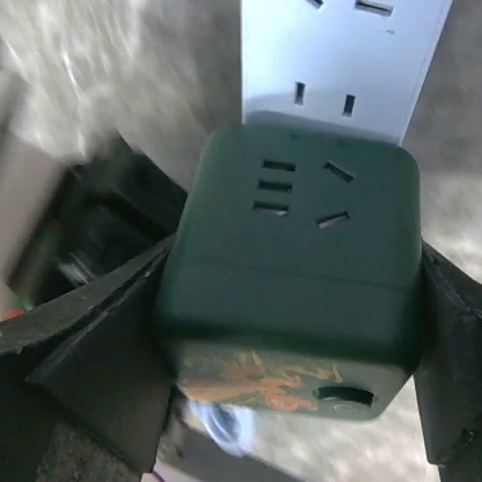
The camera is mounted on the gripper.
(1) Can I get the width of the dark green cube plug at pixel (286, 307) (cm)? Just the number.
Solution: 5.3
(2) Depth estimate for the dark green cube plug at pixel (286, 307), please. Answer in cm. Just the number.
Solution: 10.4
